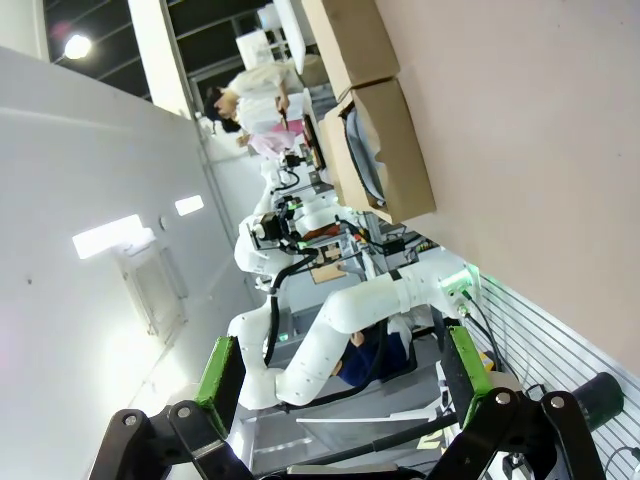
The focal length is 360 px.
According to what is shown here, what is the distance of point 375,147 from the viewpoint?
0.590 m

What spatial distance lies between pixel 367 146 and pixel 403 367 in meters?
2.499

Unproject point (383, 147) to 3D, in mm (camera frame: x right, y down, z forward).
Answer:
(106, -165, 584)

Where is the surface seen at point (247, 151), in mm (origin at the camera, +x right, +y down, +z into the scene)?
(-1228, -1632, 6001)

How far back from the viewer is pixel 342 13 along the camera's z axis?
1.681 ft

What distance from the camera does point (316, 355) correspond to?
0.916 metres

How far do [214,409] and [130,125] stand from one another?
160.30 inches

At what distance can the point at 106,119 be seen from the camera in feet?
9.395

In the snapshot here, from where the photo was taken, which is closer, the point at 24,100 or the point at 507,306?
the point at 507,306

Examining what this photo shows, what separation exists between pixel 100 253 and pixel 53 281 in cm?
60.3

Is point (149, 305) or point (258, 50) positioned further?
point (258, 50)

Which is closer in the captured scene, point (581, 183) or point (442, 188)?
point (581, 183)

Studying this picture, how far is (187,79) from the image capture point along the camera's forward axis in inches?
219.88

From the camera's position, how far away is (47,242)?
180.8cm

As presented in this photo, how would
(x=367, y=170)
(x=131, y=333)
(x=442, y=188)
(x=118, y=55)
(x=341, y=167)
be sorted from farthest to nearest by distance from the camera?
(x=118, y=55), (x=131, y=333), (x=341, y=167), (x=367, y=170), (x=442, y=188)

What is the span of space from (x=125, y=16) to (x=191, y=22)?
1.255m

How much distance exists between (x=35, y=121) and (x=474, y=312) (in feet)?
8.838

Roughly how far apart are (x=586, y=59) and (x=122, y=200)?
10.998ft

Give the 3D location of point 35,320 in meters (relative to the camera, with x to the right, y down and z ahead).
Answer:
(-1.556, 0.400, 1.541)

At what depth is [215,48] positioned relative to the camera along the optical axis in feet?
18.180

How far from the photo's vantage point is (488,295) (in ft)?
2.697

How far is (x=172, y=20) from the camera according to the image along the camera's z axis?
5.309m

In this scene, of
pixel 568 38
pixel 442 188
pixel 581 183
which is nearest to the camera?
pixel 568 38
